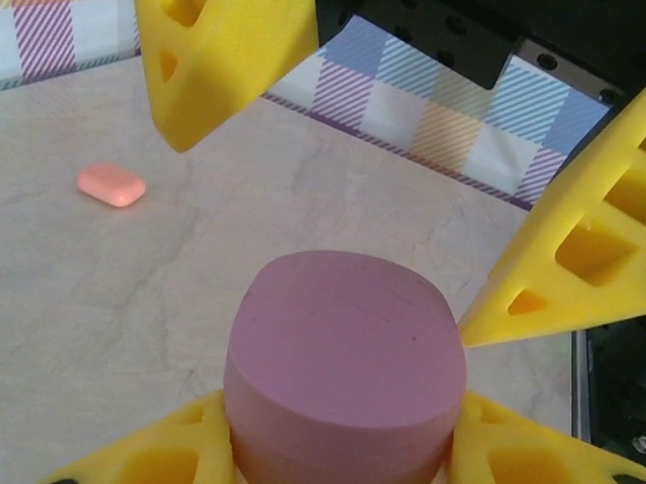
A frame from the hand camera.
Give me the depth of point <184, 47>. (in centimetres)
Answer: Point <184, 47> sits about 10.2 cm away.
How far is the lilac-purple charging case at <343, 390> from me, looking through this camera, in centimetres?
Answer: About 6.6 cm from the camera.
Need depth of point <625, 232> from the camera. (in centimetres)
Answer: It's about 8.2 cm away.
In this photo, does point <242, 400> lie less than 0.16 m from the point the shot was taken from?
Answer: yes
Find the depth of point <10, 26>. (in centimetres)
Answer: Approximately 60.7 cm.
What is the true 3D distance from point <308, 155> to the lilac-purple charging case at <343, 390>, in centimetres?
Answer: They're about 60.2 cm apart.
